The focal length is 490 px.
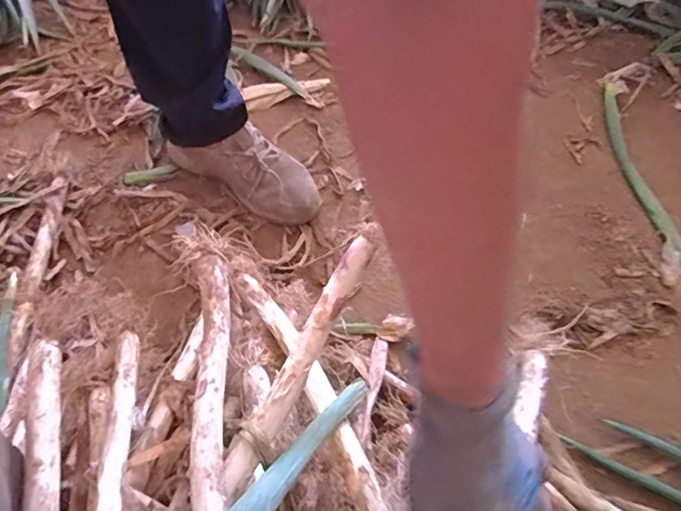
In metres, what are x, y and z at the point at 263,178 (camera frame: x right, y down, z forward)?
(-0.106, -0.107, 0.674)

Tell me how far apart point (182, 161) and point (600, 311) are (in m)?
0.62

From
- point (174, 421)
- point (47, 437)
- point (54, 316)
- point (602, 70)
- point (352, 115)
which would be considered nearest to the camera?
point (352, 115)

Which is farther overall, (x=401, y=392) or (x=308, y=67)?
(x=308, y=67)

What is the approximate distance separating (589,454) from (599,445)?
18 mm

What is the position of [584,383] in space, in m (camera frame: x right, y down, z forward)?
(0.299, 0.158, 0.604)

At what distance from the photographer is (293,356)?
1.181 feet

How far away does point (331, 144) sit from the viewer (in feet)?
2.57

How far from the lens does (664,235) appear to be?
0.71 metres

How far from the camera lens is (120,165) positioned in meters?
0.73

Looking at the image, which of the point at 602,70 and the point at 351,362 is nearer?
the point at 351,362

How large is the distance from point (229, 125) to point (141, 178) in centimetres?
18.5

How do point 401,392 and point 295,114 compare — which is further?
point 295,114

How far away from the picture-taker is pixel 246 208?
0.71m

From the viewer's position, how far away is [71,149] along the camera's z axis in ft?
2.45

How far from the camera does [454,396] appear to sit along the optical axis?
9.88 inches

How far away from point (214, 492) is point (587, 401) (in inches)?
18.65

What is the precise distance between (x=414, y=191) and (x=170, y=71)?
1.600 ft

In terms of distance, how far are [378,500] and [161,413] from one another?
0.25 metres

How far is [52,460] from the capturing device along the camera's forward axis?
0.33m

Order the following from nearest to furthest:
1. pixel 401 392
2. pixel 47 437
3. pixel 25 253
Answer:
pixel 47 437, pixel 401 392, pixel 25 253

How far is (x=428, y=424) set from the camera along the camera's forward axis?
266 mm

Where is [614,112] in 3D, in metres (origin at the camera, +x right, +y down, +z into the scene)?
(0.467, -0.244, 0.839)
